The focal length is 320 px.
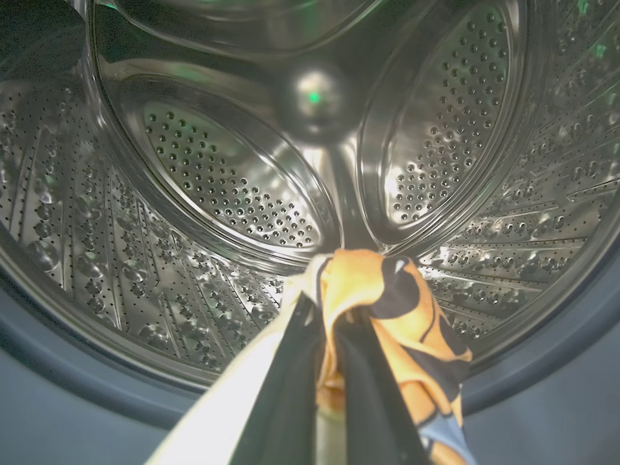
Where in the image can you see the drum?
[235,168]

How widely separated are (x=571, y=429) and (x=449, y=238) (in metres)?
0.287

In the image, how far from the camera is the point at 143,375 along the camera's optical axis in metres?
0.208

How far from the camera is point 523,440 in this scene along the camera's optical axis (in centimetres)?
14.2

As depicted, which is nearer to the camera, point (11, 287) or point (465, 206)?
point (11, 287)

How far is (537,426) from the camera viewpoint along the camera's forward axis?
140 millimetres

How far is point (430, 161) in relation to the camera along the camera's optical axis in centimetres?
38.6

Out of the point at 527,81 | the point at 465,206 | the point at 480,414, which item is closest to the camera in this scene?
the point at 480,414

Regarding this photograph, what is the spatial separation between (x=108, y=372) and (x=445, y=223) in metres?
0.384

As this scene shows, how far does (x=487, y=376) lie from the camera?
175 mm

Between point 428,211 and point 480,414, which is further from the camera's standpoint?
point 428,211

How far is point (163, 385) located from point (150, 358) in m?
0.020

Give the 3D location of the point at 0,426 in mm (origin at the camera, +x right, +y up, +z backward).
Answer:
(-130, -81, -136)

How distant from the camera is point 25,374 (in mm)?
157

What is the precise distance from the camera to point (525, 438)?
0.142 metres

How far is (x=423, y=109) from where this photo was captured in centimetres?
35.8

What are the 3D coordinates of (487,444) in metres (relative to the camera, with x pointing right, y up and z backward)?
(0.091, -0.109, -0.154)

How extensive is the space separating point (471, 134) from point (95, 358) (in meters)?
0.411
